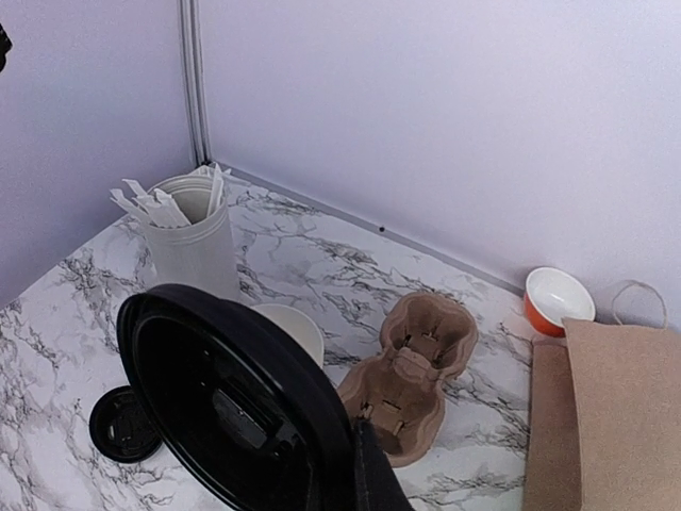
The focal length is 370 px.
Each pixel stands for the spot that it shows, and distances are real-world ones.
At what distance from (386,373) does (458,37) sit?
415 millimetres

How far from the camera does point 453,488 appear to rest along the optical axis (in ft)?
1.022

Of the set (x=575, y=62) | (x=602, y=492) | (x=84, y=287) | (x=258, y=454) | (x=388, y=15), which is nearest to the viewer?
(x=258, y=454)

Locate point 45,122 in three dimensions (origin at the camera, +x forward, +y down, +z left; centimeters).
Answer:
(43.4, -20.5, 45.5)

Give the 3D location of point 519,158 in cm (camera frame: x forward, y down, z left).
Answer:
(44.4, -12.8, -25.5)

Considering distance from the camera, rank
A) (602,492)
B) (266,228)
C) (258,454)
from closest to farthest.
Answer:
(258,454)
(602,492)
(266,228)

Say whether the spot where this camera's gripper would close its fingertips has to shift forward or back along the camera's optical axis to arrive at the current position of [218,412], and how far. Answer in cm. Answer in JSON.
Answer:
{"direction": "forward", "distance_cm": 2.8}

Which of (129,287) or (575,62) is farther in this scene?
(129,287)

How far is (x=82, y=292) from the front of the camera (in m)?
0.462

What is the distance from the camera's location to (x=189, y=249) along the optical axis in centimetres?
37.0

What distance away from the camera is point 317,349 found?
0.293 meters

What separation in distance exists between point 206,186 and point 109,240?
269 millimetres

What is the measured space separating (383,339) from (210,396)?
290 mm

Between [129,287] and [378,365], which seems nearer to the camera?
[378,365]

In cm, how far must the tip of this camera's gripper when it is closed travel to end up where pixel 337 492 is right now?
2.1

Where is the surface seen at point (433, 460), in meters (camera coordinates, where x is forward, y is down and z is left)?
(0.336, 0.219, -0.107)

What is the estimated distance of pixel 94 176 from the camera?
0.562m

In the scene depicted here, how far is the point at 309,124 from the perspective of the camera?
0.598 m

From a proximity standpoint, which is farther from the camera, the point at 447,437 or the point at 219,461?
the point at 447,437

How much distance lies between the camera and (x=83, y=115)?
1.621 feet

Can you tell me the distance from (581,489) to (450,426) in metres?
0.172

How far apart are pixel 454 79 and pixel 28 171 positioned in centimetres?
65.7

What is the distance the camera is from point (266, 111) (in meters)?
0.629

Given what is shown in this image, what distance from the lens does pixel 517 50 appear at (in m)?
0.367

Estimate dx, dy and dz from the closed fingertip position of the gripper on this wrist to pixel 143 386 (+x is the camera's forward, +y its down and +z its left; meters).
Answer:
(0.018, -0.004, 0.068)

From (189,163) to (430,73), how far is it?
0.561 meters

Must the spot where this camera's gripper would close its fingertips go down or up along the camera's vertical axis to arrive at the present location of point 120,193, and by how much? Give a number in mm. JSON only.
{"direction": "up", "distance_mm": 105}
